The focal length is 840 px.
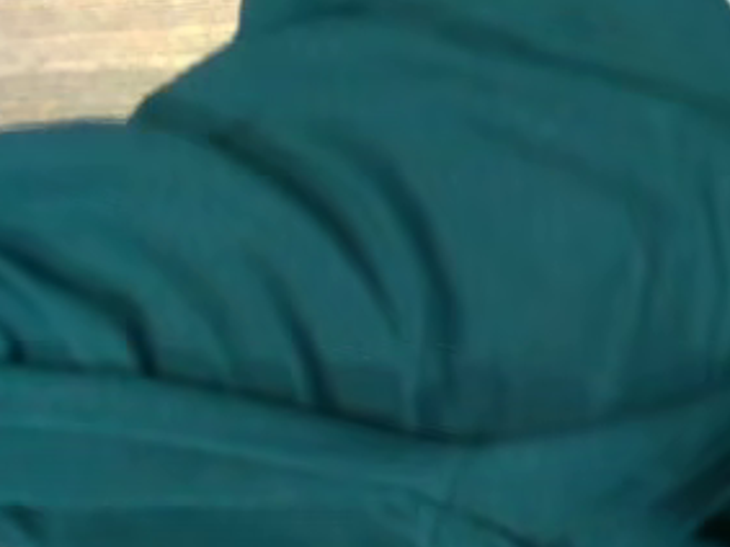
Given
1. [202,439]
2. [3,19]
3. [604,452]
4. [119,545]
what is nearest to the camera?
[604,452]

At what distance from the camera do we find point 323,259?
1.194 ft

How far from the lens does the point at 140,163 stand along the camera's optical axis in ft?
1.310

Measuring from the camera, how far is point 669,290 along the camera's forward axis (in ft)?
0.965

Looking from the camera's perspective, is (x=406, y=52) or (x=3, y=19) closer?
(x=406, y=52)

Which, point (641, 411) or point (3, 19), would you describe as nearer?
point (641, 411)

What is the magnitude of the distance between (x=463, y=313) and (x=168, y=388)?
0.140m

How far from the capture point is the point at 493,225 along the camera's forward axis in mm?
332

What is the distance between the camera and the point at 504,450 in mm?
287

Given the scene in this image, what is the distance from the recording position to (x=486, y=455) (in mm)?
290

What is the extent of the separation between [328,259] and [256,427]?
0.251ft

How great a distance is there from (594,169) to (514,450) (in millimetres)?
109

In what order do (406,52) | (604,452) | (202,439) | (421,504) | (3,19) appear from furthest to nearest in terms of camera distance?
(3,19), (202,439), (406,52), (421,504), (604,452)

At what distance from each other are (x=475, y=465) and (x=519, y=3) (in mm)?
176

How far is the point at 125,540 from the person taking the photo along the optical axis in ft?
1.291

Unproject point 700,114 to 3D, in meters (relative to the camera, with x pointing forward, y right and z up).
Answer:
(0.287, 0.119, 0.056)

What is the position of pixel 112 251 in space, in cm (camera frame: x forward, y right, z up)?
(41.3, -11.9, 1.0)

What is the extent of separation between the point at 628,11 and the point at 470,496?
18.6cm

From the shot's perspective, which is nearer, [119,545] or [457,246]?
[457,246]

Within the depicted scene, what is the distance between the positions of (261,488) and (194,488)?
0.132 ft

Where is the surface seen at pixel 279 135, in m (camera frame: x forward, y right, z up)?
(0.371, -0.036, 0.060)

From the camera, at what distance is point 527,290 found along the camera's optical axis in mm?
323

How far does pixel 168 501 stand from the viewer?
377 mm
